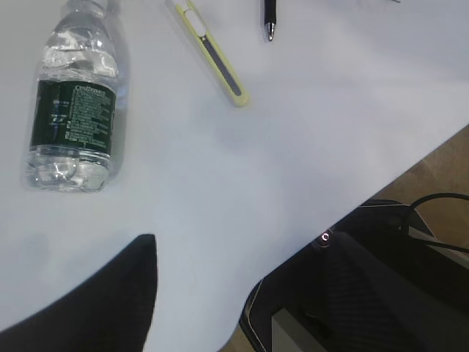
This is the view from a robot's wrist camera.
**Where is the bottle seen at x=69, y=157 left-right relative to the gripper fingers, and how far?
(A) 5.0 inches right
(B) 5.0 inches left**
B

**Tell me whether the jaws would still fall short of the bottle once pushed 4 inches along their axis.
(A) No
(B) Yes**
B

